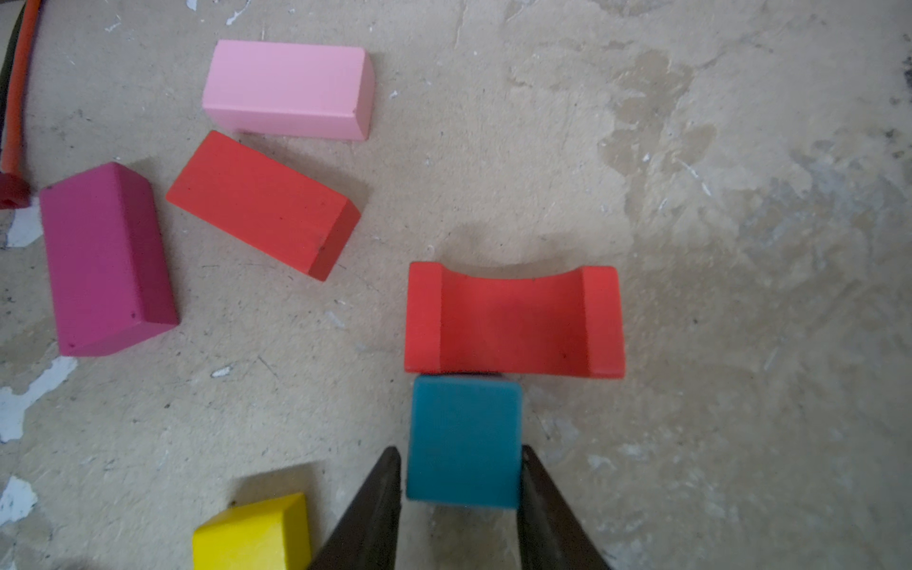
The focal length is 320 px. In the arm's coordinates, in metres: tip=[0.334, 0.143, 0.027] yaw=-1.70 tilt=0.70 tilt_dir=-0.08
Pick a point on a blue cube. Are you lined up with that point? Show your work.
Blue cube: pixel (467, 410)
Where the gripper would land, going straight down: (451, 466)
Error right in the image ≈ 0.005 m
Error up in the image ≈ 0.017 m
Image right, in the arm's axes = (cos(yaw), sin(yaw)) = (cos(-1.70), sin(-1.70)) = (-0.129, -0.992)
Image up, in the arm's axes = (-sin(yaw), cos(yaw)) = (0.992, -0.129)
Move = error right · image right + error up · image up = 0.005 · (-0.129, -0.992) + 0.017 · (0.992, -0.129) = (0.016, -0.007) m
Target = tip + move = (0.334, 0.143) + (0.016, -0.007) = (0.350, 0.136) m
Length of the move = √(0.016² + (-0.007)²) = 0.017 m
Lined up (within 0.02 m)? 0.017 < 0.02, so yes
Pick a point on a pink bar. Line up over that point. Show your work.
Pink bar: pixel (292, 90)
Where the gripper would land, going straight down: (451, 466)
Error right in the image ≈ -0.059 m
Error up in the image ≈ 0.122 m
Image right, in the arm's axes = (cos(yaw), sin(yaw)) = (cos(-1.70), sin(-1.70)) = (-0.129, -0.992)
Image up, in the arm's axes = (-sin(yaw), cos(yaw)) = (0.992, -0.129)
Move = error right · image right + error up · image up = -0.059 · (-0.129, -0.992) + 0.122 · (0.992, -0.129) = (0.129, 0.043) m
Target = tip + move = (0.334, 0.143) + (0.129, 0.043) = (0.463, 0.186) m
Length of the move = √(0.129² + 0.043²) = 0.136 m
Lined up already (within 0.02 m)? 0.136 ≥ 0.02, so no
